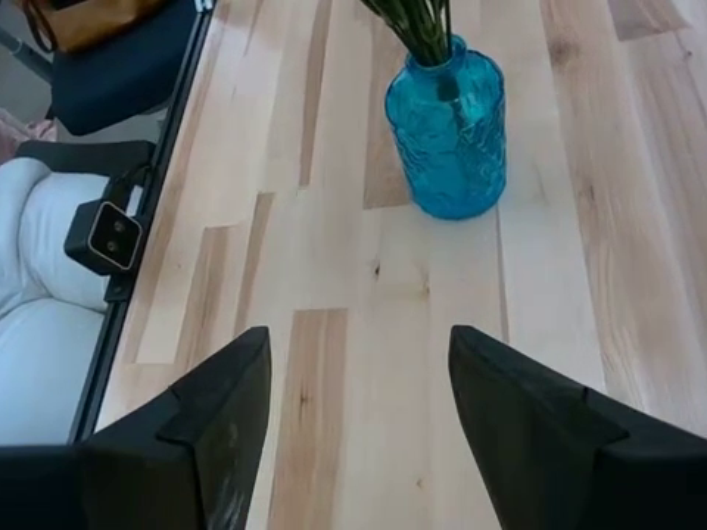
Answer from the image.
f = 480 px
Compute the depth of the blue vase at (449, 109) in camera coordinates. About 24.4 cm
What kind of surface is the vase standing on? A light wooden tabletop
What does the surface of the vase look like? It has a raised, embossed pattern all over its sides.
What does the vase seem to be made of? Translucent glass
